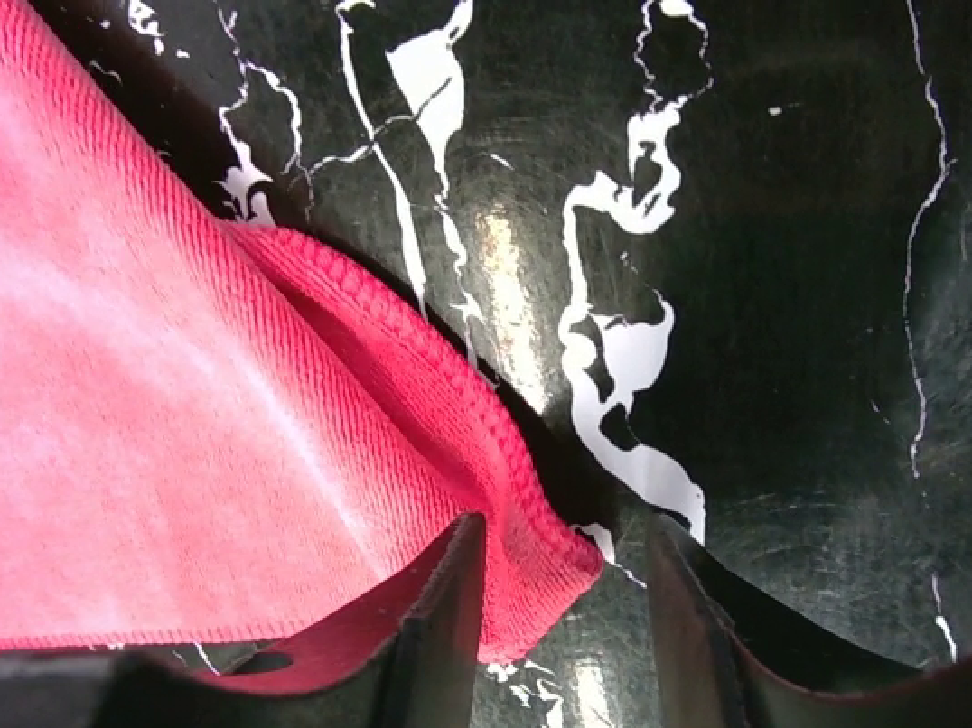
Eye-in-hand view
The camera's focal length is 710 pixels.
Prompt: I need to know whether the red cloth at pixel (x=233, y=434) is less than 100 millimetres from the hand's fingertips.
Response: Yes

